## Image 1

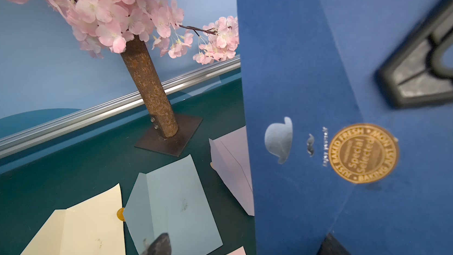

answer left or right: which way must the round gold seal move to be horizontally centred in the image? left
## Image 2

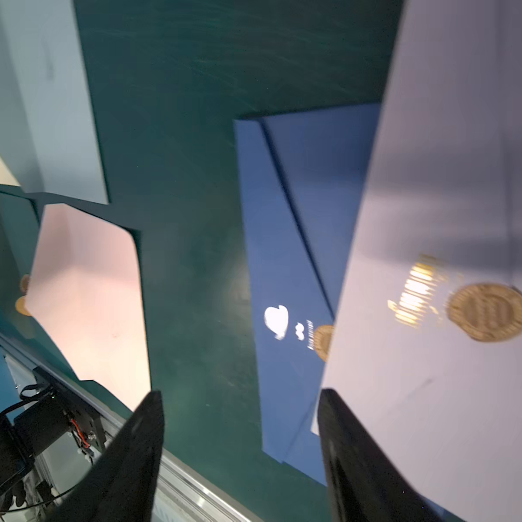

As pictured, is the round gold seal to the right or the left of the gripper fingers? right
